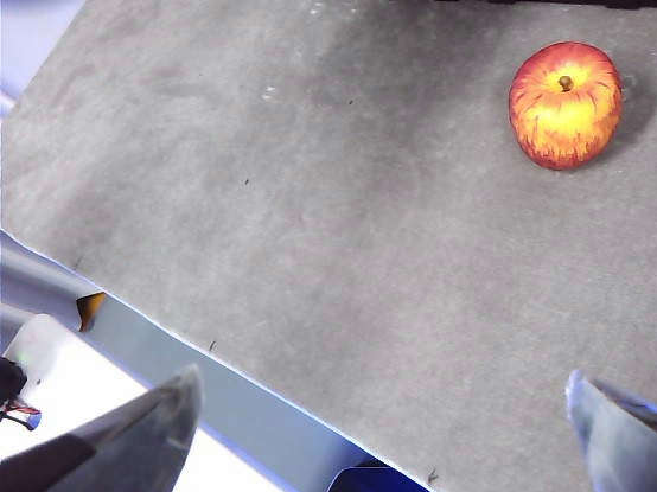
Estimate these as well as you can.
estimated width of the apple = 69 mm
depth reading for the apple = 323 mm
